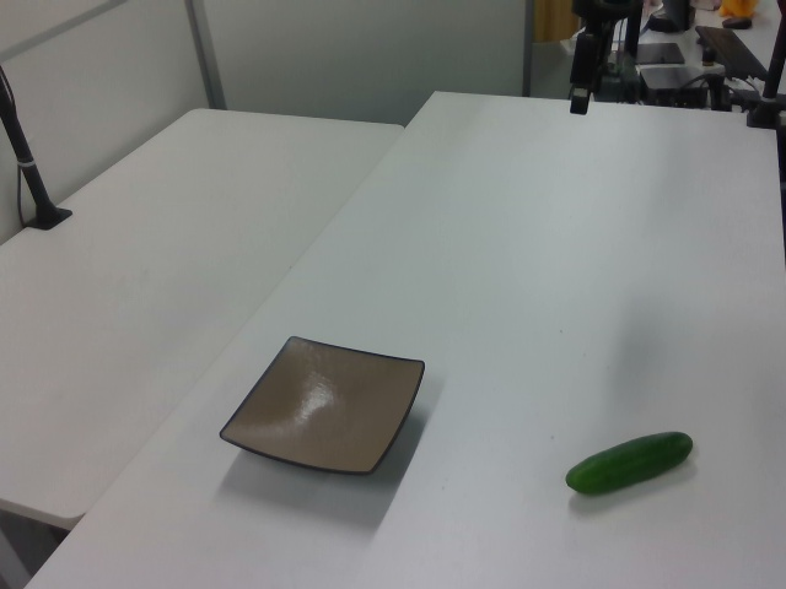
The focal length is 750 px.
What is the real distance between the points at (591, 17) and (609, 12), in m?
0.022
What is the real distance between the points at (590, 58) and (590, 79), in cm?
2.5
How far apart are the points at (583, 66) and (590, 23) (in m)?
0.053
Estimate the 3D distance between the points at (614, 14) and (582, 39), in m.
0.053
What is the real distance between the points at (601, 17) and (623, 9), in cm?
2.8
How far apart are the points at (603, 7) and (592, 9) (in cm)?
1.3
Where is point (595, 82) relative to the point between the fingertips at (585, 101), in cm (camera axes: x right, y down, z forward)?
2.0, -3.2, 2.5
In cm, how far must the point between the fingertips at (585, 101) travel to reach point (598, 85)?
4.6
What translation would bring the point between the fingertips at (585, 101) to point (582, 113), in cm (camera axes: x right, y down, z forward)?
-1.3, 2.6, -4.0
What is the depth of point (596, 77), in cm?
103.8
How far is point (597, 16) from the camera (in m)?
0.919
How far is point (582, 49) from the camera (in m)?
0.916
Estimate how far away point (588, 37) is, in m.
0.910
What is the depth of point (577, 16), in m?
0.936
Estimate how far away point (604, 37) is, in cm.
94.8
